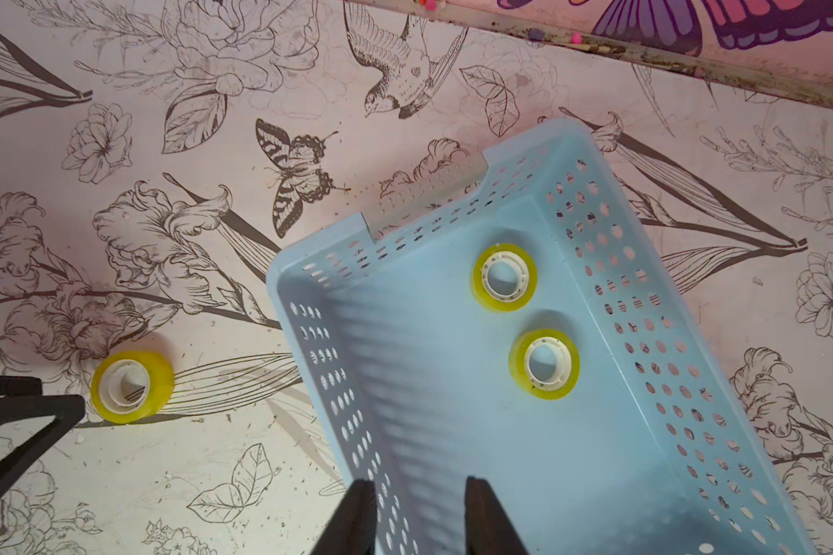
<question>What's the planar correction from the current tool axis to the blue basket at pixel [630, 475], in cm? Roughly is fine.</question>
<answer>right 16, then down 15</answer>
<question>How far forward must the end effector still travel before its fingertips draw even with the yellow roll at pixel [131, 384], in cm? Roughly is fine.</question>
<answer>15</answer>
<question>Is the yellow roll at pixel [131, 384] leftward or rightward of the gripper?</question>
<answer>left</answer>
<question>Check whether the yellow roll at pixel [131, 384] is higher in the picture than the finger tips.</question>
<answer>yes</answer>
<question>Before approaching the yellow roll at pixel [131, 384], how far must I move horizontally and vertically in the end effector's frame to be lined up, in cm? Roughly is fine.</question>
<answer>left 22, then down 9</answer>
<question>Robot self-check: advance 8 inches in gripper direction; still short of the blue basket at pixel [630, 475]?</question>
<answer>no</answer>
